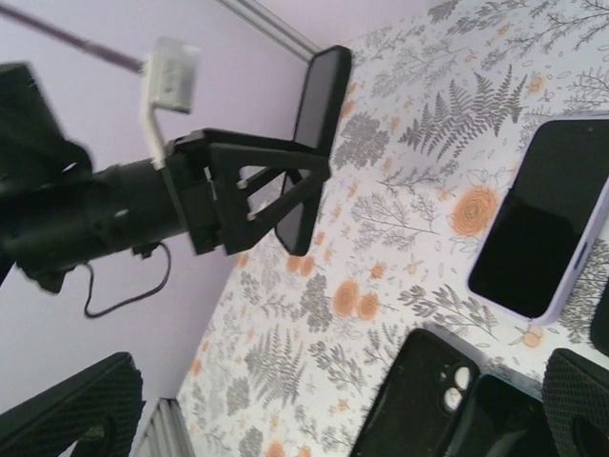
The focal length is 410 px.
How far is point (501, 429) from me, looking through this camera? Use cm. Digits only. 24.8
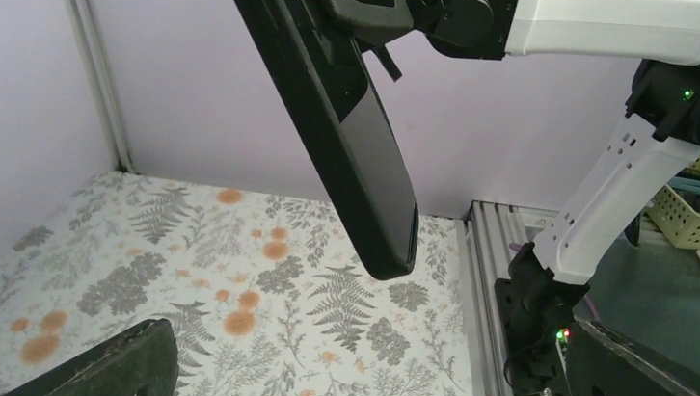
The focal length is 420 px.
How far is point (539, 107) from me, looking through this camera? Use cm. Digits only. 71.5
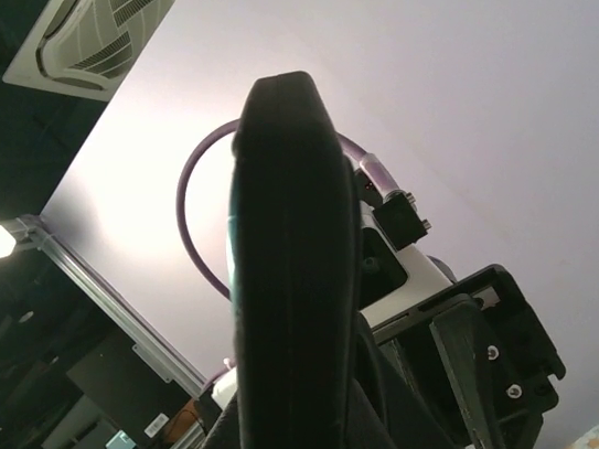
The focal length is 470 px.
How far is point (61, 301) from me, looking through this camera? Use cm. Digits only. 405.2
